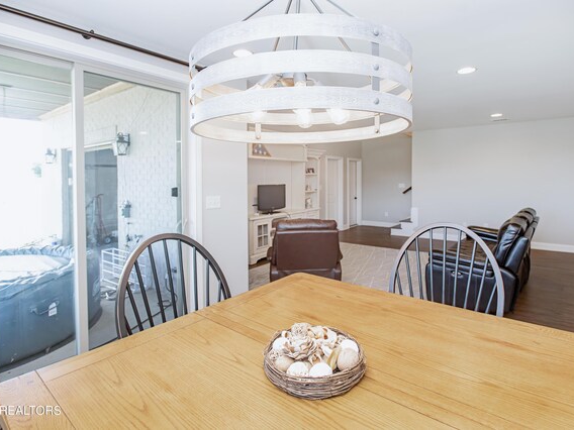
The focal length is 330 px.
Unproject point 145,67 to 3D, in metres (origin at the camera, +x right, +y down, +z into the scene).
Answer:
(-1.09, -1.14, 2.59)

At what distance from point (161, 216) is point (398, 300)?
7.15ft

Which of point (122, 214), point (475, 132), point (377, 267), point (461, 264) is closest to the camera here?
point (122, 214)

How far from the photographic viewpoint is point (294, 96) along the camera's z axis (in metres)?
0.85

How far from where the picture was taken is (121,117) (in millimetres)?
2607

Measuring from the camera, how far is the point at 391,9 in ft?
6.62

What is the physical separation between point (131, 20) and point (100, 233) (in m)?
1.49

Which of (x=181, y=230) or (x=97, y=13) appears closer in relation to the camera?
(x=97, y=13)

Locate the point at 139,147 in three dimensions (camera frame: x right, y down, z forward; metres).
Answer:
(-1.19, -0.54, 2.72)

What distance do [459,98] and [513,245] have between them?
88.9 inches

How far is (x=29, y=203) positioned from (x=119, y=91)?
3.41 ft

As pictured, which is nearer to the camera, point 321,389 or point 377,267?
point 321,389

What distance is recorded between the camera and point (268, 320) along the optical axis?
1298 millimetres

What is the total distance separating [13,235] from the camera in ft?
6.85

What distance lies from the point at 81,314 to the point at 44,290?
28 cm

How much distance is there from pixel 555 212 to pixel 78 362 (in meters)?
7.64

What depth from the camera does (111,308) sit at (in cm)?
261

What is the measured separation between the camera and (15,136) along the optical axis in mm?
2074

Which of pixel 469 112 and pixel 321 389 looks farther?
pixel 469 112

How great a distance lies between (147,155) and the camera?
278 centimetres

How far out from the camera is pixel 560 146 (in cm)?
599

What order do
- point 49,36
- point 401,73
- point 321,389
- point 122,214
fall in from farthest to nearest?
point 122,214, point 49,36, point 401,73, point 321,389

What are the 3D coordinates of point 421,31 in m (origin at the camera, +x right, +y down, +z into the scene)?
(0.97, -1.31, 2.36)
